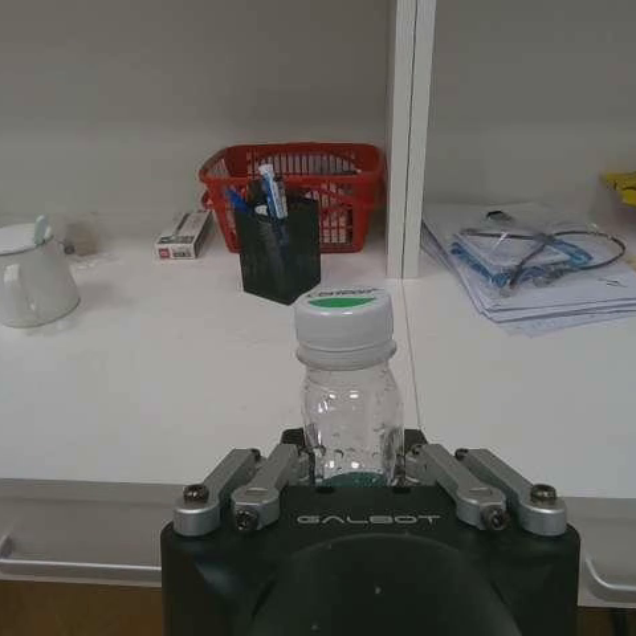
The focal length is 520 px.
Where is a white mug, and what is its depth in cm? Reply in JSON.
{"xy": [32, 290], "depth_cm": 56.7}
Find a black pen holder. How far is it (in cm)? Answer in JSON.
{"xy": [280, 248], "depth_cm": 57.2}
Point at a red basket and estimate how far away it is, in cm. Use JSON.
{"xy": [355, 184], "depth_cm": 66.2}
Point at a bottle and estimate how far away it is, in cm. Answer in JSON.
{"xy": [353, 414], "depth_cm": 18.0}
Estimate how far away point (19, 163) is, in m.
0.847
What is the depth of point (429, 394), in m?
0.472
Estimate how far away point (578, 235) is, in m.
0.695
